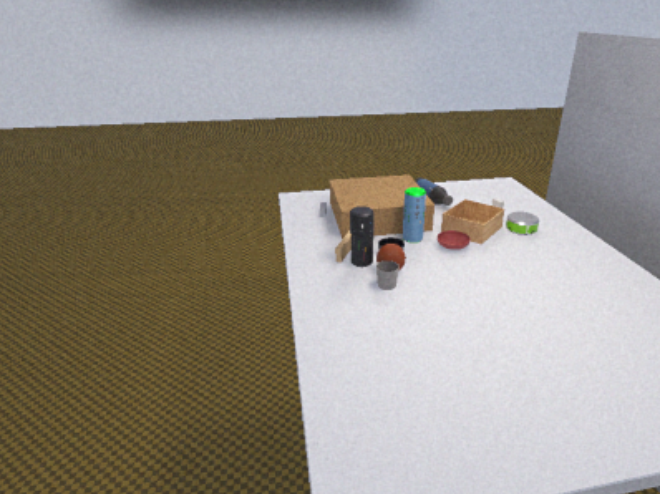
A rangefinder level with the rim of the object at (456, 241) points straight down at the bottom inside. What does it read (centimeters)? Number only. 2.2
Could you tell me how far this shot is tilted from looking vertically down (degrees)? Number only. 63
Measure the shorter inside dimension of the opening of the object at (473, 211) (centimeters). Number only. 11.4
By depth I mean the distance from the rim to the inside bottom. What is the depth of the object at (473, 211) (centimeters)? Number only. 5.3
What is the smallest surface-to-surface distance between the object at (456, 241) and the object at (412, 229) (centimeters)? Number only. 3.8
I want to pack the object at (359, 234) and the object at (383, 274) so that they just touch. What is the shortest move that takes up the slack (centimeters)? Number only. 6.4
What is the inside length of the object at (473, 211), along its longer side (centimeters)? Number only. 12.8
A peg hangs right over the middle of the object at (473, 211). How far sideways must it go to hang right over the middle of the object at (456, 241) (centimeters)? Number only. 11.9
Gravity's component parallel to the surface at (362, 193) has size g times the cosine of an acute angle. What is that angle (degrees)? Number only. 90
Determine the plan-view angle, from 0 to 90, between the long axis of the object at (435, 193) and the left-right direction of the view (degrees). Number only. 62
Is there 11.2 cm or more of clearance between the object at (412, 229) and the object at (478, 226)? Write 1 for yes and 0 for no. 0
